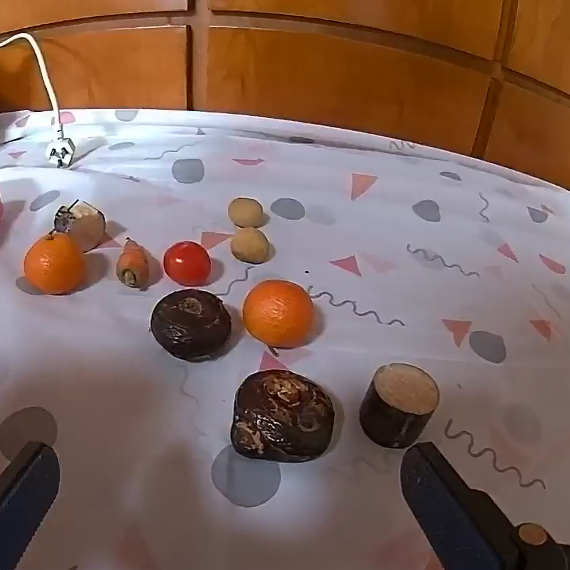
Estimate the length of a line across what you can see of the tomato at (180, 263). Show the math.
Real size ≈ 3.3 cm
Edges: (162, 263), (213, 263)
Apparent size = 213 - 162 = 51 px
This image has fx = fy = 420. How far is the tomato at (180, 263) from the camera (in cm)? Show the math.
Depth = focal length × real size / apparent size = 420 × 3.3 / 51 = 27.2 cm
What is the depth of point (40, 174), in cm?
36.0
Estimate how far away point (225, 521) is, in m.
0.156
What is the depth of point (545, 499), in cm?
15.8
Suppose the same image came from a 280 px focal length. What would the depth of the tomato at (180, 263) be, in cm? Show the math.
Depth = focal length × real size / apparent size = 280 × 3.3 / 51 = 18.1 cm
